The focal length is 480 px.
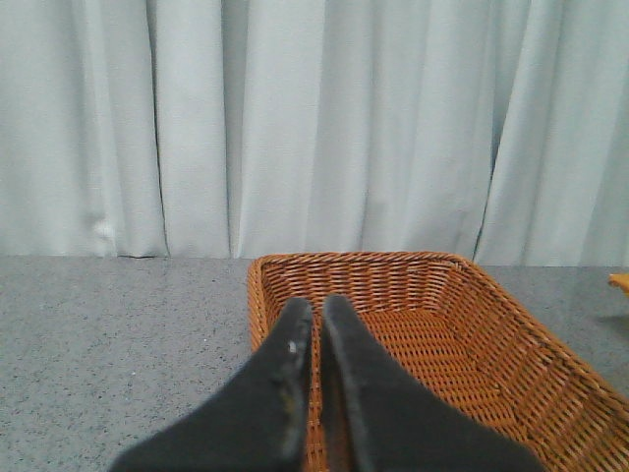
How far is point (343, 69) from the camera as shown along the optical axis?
0.595 m

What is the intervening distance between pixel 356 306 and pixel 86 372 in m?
0.263

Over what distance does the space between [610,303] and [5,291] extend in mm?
718

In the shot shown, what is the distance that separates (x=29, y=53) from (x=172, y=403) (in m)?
0.423

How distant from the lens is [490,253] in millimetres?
698

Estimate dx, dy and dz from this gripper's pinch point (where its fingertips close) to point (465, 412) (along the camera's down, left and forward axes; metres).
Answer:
(0.119, -0.117, 0.263)

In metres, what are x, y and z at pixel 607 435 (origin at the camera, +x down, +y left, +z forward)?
(0.139, -0.187, 0.311)

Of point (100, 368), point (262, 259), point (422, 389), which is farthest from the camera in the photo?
point (262, 259)

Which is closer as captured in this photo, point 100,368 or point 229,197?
point 100,368

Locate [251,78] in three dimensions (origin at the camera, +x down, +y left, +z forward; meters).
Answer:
(-0.166, 0.077, 0.585)

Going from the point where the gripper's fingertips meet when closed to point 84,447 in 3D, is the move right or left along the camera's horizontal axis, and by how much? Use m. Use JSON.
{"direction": "left", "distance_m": 0.162}

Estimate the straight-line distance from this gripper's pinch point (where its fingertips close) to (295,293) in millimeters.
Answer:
395

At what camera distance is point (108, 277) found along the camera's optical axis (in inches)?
23.22

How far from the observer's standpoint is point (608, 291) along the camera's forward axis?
25.53 inches

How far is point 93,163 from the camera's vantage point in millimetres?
602

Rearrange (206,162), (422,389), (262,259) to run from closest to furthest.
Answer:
(422,389)
(262,259)
(206,162)

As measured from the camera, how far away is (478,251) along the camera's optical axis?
2.277 feet

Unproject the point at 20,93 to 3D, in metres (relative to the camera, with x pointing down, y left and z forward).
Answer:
(-0.141, 0.340, 0.565)

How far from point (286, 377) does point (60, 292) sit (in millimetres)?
556

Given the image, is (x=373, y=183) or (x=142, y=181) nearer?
(x=142, y=181)

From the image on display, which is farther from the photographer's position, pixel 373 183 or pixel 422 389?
pixel 373 183

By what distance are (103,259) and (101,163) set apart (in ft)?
0.421

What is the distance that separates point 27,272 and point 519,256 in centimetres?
65.7

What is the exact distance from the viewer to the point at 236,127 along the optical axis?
0.612 m

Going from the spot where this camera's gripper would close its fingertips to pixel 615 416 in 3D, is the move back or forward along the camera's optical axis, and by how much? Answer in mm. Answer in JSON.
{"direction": "forward", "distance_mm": 196}

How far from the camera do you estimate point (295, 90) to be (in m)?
0.587

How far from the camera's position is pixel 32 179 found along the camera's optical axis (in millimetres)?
603
